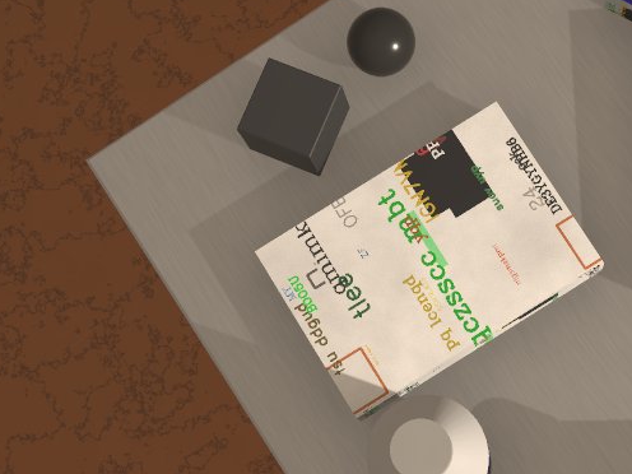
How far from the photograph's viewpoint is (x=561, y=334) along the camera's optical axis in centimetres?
89.9

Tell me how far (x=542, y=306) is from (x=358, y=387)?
0.122 m

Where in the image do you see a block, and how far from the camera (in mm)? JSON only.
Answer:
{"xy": [293, 116], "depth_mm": 897}

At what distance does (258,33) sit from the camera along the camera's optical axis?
1812 mm

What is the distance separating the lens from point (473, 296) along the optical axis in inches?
34.79

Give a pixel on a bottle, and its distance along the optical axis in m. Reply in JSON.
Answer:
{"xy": [428, 458], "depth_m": 0.717}

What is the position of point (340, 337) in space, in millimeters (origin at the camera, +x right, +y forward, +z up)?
(15, 889, -59)

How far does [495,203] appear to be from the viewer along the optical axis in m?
0.893

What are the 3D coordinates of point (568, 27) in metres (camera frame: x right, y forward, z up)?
(0.159, 0.936, 0.132)

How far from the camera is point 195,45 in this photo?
181.9 cm

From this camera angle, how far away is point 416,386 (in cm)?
90.2

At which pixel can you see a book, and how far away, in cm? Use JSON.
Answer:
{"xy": [430, 260], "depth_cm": 89.1}

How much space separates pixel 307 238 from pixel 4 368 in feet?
3.118

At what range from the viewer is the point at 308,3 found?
1.811 meters

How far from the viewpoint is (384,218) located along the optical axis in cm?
90.0

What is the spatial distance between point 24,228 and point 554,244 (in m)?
1.039

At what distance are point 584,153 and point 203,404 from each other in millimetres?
898
